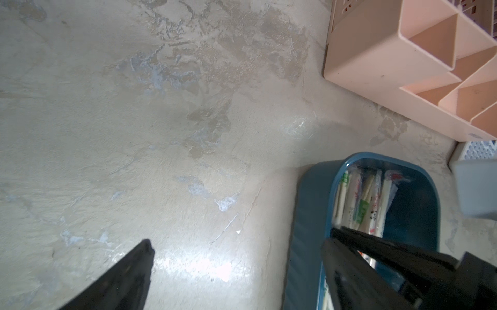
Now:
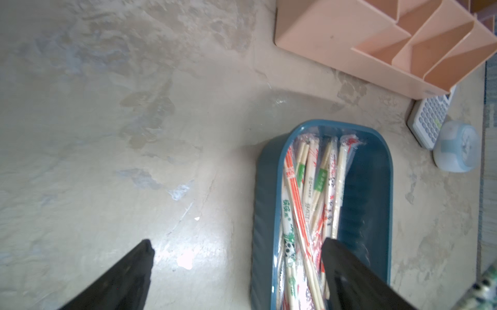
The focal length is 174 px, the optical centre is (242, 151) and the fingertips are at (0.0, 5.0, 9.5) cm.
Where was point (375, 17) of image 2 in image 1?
[433, 64]
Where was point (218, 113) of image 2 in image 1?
[267, 134]
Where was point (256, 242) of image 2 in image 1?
[293, 265]
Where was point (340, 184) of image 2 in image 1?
[381, 218]
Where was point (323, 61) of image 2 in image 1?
[367, 96]
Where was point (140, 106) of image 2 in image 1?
[203, 121]
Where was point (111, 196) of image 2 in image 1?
[168, 199]
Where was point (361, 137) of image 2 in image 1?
[406, 174]
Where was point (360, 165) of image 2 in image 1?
[400, 201]
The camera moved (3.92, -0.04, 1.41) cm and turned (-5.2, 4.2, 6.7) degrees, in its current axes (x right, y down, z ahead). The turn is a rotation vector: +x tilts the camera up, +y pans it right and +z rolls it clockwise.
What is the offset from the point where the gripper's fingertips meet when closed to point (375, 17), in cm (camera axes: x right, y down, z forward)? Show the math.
In image 1: (433, 64)
Lens distortion: small
Corrected for the turn = (433, 64) rotated by (5.2, -4.2, -6.7) degrees = (404, 30)
Shift in x = 404 - 375 = 29 px
Pixels from centre = 404 - 242 = 162 px
Depth = (focal length * move right - pixels from centre * move ahead) / shift = (174 * 3.92 - 162 * 1.41) / 29 = (682.08 - 228.42) / 29 = 453.66 / 29 = 15.6 cm
Right of the camera: about 12.0 cm
Down from the camera: about -11.3 cm
Offset = (right, down, depth) - fingertips = (12.0, -11.3, 15.6) - (0.0, 5.0, 9.5) = (12.0, -16.3, 6.1) cm
Would the fingertips close on that exact spot? no
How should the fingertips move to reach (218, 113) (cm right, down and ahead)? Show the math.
In image 1: (267, 134)
Lens distortion: small
Corrected for the turn = (267, 134) rotated by (5.2, -4.2, -6.7) degrees = (251, 116)
Shift in x = 251 - 218 = 33 px
Pixels from centre = 251 - 242 = 9 px
Depth = (focal length * move right - pixels from centre * move ahead) / shift = (174 * 3.92 - 9 * 1.41) / 33 = (682.08 - 12.69) / 33 = 669.39 / 33 = 20.3 cm
Right of the camera: about -2.9 cm
Down from the camera: about -4.2 cm
Offset = (right, down, depth) - fingertips = (-2.9, -4.2, 20.3) - (0.0, 5.0, 9.5) = (-2.9, -9.2, 10.8) cm
Would the fingertips close on that exact spot? no
